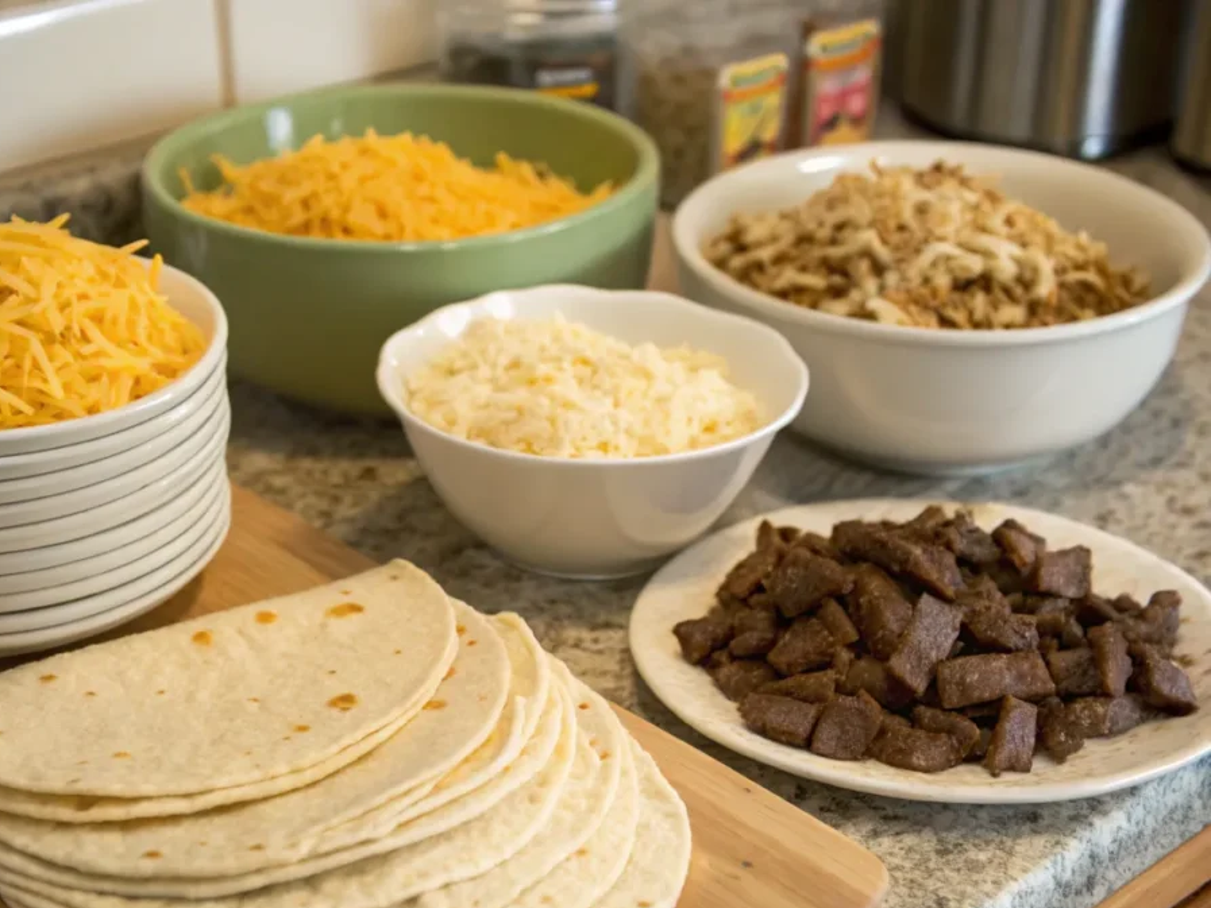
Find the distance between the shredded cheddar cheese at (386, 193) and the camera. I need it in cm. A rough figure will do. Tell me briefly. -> Around 101 cm.
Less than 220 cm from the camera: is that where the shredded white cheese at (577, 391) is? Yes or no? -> Yes
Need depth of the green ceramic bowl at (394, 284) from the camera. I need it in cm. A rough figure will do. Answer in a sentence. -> It's about 99 cm away.
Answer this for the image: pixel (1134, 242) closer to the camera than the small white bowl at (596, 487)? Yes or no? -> No
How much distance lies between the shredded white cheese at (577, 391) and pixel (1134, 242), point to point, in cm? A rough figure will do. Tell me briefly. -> Estimated: 31 cm.
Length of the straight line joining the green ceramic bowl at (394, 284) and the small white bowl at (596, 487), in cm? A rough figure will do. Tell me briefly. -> About 15 cm apart.
